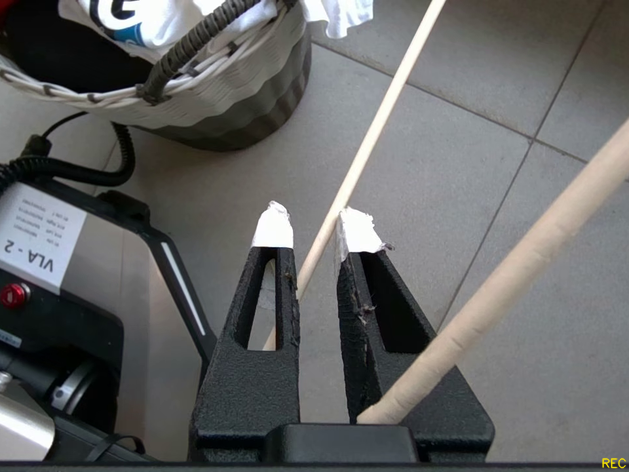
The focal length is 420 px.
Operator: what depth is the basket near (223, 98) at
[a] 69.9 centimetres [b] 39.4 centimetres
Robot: [b] 39.4 centimetres
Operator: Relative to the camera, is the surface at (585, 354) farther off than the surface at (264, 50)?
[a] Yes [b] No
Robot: [a] Yes
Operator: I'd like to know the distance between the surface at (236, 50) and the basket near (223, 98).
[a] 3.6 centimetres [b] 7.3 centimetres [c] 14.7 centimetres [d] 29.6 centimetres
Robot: [b] 7.3 centimetres
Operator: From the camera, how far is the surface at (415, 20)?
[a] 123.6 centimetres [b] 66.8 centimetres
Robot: [b] 66.8 centimetres
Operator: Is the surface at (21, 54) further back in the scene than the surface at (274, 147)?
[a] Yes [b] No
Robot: [b] No
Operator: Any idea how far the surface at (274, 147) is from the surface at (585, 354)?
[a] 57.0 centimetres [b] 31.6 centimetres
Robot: [a] 57.0 centimetres
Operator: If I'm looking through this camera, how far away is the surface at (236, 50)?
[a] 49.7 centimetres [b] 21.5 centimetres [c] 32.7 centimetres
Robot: [c] 32.7 centimetres
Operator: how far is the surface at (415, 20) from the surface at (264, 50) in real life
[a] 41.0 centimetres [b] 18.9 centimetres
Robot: [a] 41.0 centimetres
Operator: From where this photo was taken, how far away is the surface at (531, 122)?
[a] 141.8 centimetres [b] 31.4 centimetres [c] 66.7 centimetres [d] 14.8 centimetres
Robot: [c] 66.7 centimetres
